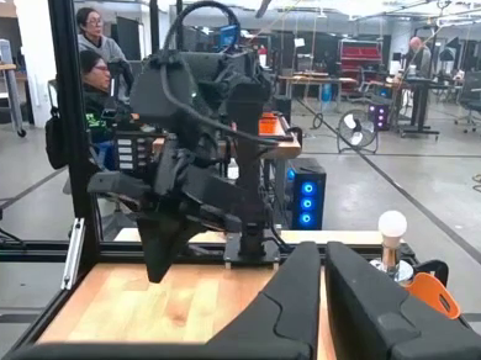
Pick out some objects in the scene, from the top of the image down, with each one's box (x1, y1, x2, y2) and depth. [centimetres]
black office chair: [349, 68, 391, 105]; 540.6 cm
black computer tower: [369, 104, 390, 131]; 553.9 cm
black fan: [337, 110, 377, 153]; 546.1 cm
black computer tower: [284, 158, 326, 231]; 317.6 cm
white light bulb: [379, 211, 407, 248]; 81.8 cm

